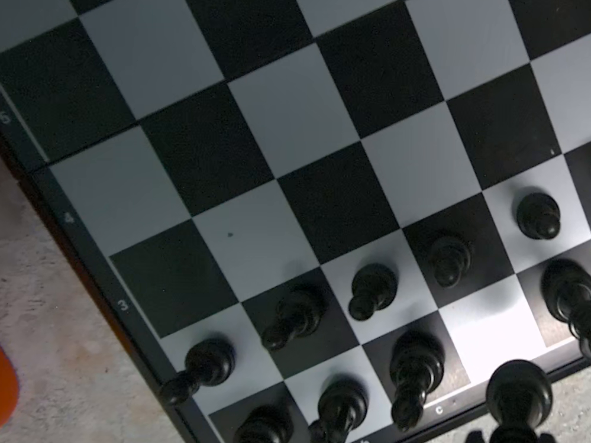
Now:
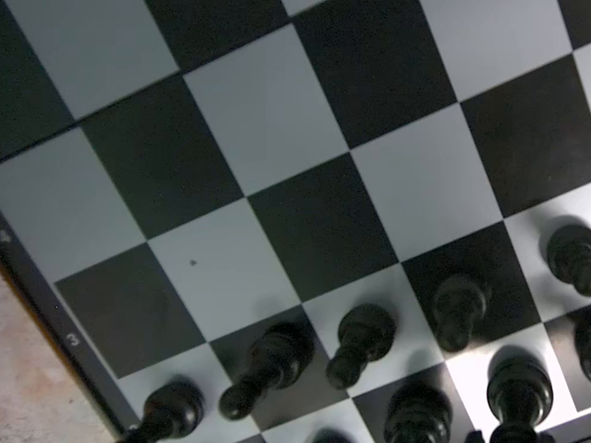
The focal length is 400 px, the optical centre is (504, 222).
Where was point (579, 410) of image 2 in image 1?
[547, 345]
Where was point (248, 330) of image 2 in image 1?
[275, 290]
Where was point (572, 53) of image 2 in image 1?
[529, 63]
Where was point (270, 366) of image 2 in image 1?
[298, 312]
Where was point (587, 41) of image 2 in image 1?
[540, 53]
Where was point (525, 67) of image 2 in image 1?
[494, 74]
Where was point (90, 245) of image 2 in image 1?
[142, 223]
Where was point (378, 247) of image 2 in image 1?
[383, 216]
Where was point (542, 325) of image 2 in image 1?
[515, 275]
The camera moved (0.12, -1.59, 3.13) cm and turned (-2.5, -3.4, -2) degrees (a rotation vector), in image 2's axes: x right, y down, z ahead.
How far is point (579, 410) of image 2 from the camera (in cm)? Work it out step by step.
Same point in image 1: (547, 345)
Lens distortion: small, but non-square pixels can throw off triangulation
Depth by eye ~ 12.5 cm
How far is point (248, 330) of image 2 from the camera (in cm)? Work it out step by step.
Same point in image 1: (275, 290)
Lens distortion: small, but non-square pixels can throw off triangulation
Depth by eye ~ 11.8 cm
